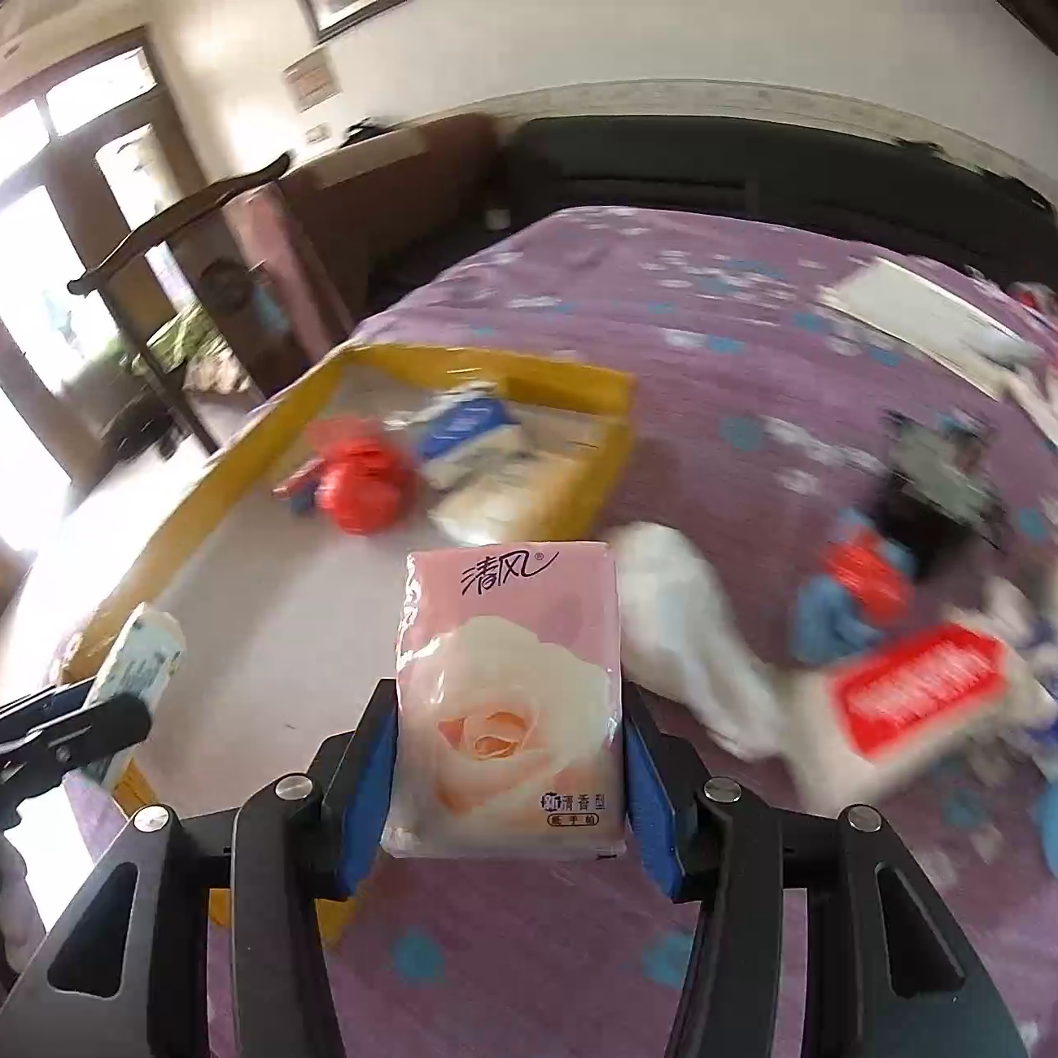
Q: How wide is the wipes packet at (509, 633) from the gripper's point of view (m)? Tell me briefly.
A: The width across the wipes packet at (509, 633) works out to 0.049 meters.
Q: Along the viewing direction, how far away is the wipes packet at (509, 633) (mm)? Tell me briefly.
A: Looking through the camera, the wipes packet at (509, 633) is about 111 millimeters away.
